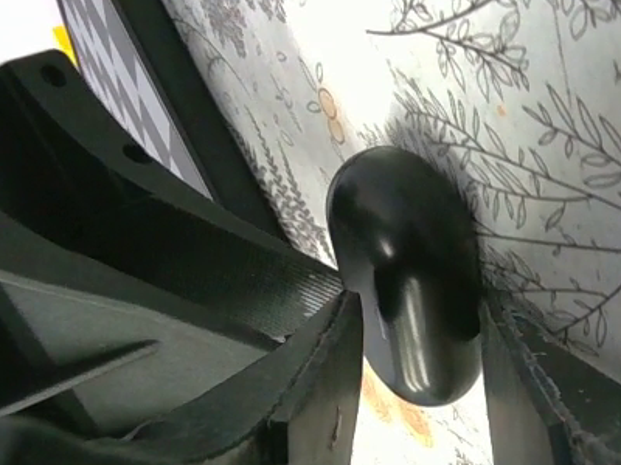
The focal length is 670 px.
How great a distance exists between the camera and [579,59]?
3.64 inches

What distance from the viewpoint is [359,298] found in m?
0.14

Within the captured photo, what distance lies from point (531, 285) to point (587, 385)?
0.153ft

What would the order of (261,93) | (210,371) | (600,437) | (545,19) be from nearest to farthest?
(600,437)
(545,19)
(210,371)
(261,93)

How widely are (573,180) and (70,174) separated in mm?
144

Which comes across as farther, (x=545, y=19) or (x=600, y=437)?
(x=545, y=19)

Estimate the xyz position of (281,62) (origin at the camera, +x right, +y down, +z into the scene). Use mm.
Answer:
(-8, -52, 208)

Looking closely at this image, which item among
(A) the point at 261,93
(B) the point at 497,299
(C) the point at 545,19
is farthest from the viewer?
(A) the point at 261,93

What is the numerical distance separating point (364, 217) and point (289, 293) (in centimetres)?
4.8

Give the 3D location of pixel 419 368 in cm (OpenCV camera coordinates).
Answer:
(2.4, 3.0, 14.7)

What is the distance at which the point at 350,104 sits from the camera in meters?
0.17

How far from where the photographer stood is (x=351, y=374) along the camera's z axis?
4.97 inches

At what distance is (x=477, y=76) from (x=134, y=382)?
0.363ft

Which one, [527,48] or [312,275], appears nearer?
[527,48]

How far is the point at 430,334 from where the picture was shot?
14.2 centimetres

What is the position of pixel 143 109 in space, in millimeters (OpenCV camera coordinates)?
(-82, -62, 356)

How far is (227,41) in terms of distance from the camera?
0.815 ft

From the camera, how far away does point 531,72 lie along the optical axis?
103 mm

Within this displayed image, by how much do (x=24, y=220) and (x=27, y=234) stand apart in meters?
0.04

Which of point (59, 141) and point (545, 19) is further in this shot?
point (59, 141)

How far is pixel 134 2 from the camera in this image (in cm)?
30.6

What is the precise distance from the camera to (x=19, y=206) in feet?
0.66

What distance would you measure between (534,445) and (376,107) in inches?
4.04
